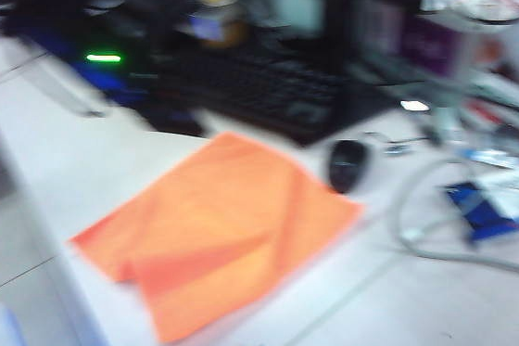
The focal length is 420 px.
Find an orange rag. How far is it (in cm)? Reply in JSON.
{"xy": [210, 237], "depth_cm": 56.4}
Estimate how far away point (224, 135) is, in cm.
71.1
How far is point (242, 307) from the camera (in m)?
0.491
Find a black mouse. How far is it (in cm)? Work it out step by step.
Location: (348, 160)
Edge pixels: (329, 162), (364, 171)
Apparent size = sqrt((364 - 329)^2 + (171 - 162)^2) = 36 px
Actual size: about 5.2 cm
Distance = focal length * actual size / apparent size = 420 * 5.2 / 36 = 60.7 cm
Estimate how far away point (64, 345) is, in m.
1.293
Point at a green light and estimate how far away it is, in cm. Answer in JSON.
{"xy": [94, 57], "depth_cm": 34.3}
